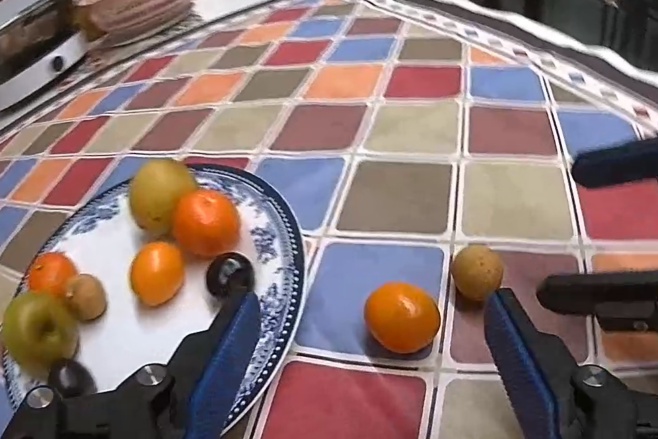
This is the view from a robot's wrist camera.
Along the image's vertical axis, the blue-and-white plate at pixel (101, 236) is displaced from the orange at pixel (400, 312) in this direction: up.
If the orange at pixel (400, 312) were picked up and set down at the blue-and-white plate at pixel (101, 236), it would have traveled across the image to the left.
In image terms, the vertical direction the blue-and-white plate at pixel (101, 236) must move to reach the green apple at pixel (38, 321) is down.
Left/right direction to push the orange at pixel (400, 312) to the green apple: left.
toward the green apple, the camera-relative depth direction for the blue-and-white plate at pixel (101, 236): closer
toward the orange at pixel (400, 312), the camera-relative depth direction for the blue-and-white plate at pixel (101, 236): closer
